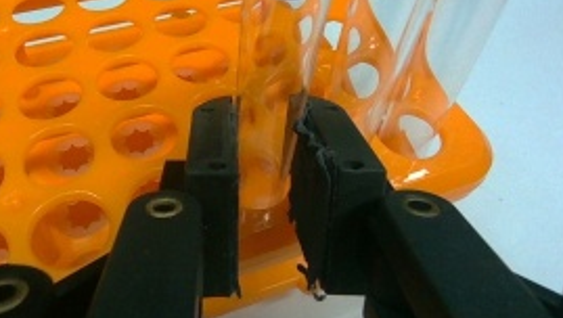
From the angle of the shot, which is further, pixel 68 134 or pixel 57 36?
pixel 57 36

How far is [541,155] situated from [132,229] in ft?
0.585

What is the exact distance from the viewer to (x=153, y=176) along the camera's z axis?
0.111 metres

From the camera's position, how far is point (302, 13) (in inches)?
2.49

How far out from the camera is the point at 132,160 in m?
0.115

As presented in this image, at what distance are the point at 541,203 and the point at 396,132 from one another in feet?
0.288

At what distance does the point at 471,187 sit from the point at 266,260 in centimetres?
6.3

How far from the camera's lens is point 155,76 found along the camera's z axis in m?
0.132

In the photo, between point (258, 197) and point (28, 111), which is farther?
point (28, 111)

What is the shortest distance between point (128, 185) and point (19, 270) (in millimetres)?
50

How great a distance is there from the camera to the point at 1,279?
0.188 feet

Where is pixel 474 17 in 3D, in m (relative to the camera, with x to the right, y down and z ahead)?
(0.040, -0.030, 0.098)

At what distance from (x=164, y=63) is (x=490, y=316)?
0.360ft

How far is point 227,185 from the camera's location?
0.076 metres

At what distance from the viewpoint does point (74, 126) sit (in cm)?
11.7

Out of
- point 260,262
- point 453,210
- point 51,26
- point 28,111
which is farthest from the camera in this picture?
point 51,26

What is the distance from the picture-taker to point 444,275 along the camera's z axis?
6.0 centimetres

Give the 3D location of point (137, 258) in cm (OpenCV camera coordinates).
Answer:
(-1.9, 1.3, 5.9)

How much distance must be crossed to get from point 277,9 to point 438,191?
0.079m

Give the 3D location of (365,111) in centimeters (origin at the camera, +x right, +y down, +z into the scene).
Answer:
(1.6, -1.0, 9.3)

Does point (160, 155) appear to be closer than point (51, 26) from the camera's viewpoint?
Yes

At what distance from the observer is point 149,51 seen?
0.138 metres

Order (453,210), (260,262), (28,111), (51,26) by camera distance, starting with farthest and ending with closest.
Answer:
1. (51,26)
2. (28,111)
3. (260,262)
4. (453,210)
